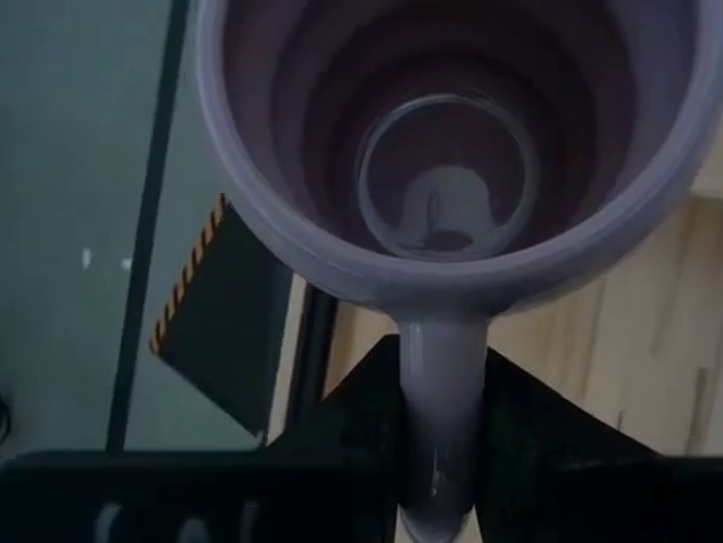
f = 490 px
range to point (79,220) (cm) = 162.9
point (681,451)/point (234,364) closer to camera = point (681,451)
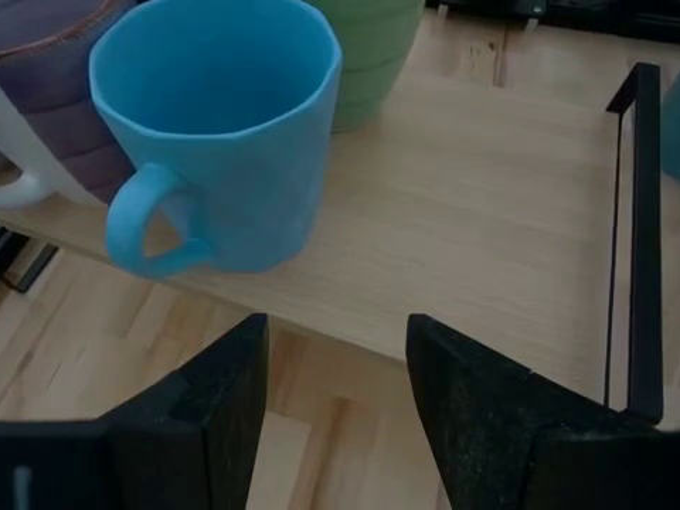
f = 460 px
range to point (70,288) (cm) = 36.6
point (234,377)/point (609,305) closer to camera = point (234,377)
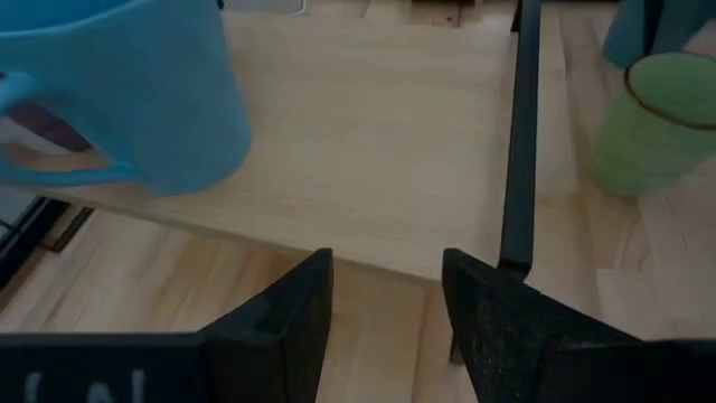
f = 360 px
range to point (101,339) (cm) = 3.6
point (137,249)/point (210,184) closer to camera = point (210,184)
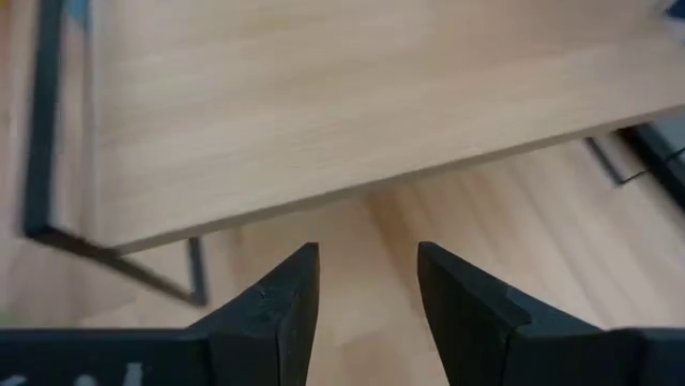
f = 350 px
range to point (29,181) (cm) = 11.9
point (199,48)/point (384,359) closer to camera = point (199,48)
